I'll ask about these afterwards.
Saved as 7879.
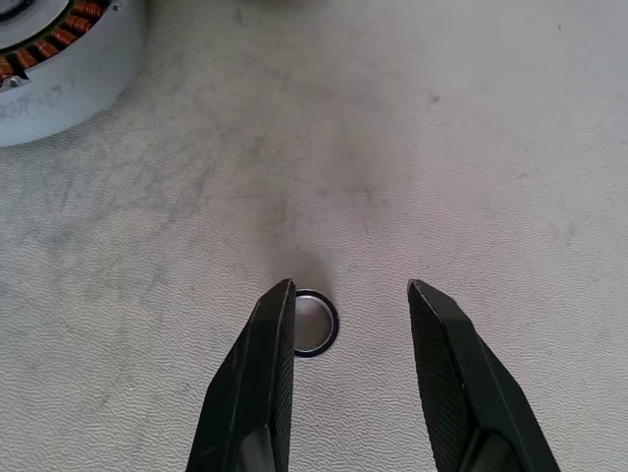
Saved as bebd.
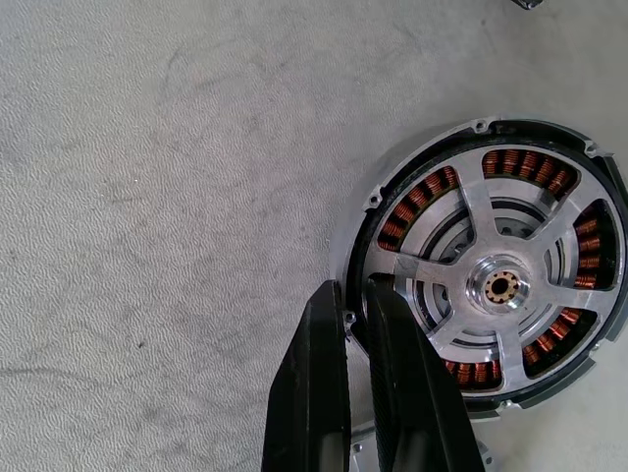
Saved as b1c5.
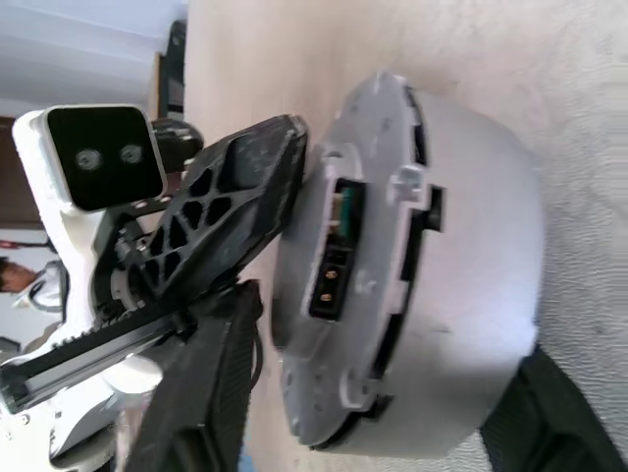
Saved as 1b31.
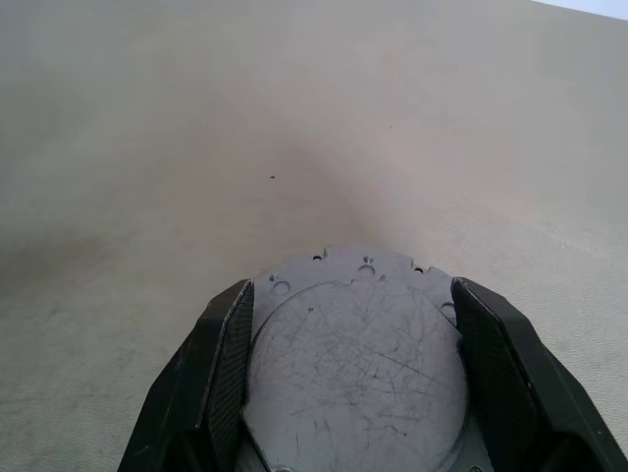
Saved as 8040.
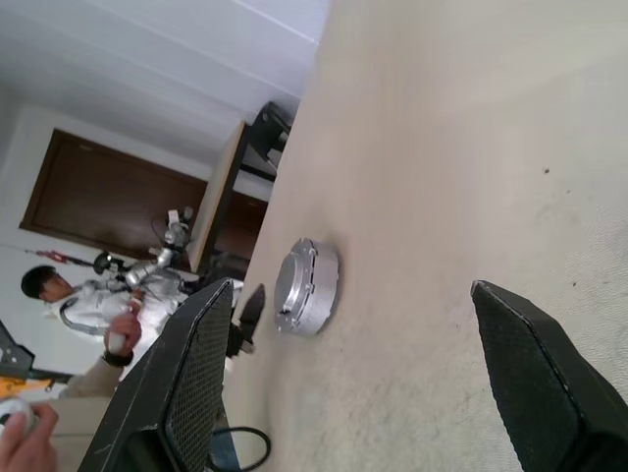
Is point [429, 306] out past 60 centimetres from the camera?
nope
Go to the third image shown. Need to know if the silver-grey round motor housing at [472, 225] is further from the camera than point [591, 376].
nope
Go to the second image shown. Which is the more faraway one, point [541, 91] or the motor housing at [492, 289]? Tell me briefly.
Probably point [541, 91].
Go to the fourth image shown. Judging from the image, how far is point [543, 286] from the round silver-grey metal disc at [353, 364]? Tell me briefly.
approx 10.0 centimetres
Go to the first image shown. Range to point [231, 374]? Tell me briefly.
6.9 centimetres.
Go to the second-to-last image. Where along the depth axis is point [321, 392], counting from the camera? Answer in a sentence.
The depth is 8.3 centimetres.
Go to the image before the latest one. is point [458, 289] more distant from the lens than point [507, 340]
yep
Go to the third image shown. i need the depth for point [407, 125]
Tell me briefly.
Around 6.8 centimetres.
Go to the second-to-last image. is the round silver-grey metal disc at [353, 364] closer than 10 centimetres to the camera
yep
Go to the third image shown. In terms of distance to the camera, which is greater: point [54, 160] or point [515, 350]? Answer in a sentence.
Point [54, 160], it's more distant.
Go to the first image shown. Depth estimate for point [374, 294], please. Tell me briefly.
13.6 centimetres from the camera.
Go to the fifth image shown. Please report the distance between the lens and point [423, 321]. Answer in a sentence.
I'd say 25.4 centimetres.
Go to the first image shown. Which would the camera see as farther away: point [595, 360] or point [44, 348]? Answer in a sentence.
Point [595, 360] is the farther one.
